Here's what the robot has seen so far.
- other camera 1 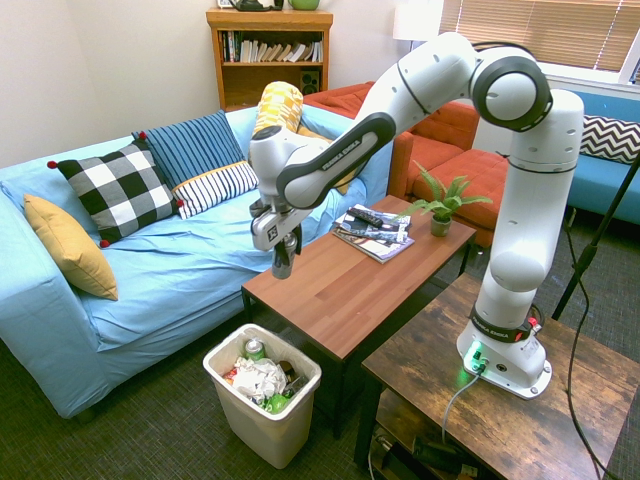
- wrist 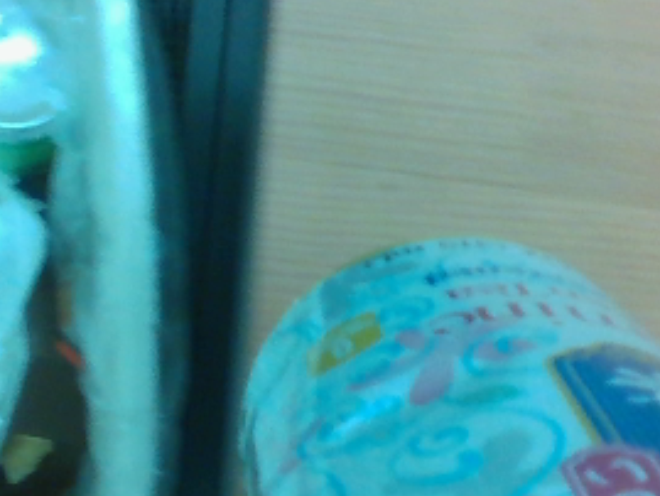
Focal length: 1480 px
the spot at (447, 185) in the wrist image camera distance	409 mm
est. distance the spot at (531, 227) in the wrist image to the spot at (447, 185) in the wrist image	26 mm
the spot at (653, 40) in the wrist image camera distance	417 mm
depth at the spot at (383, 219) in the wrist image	406 mm
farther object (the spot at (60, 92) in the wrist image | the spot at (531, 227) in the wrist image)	the spot at (60, 92) in the wrist image
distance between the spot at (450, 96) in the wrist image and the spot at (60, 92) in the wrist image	187 mm
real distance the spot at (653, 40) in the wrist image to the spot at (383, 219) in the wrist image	88 mm
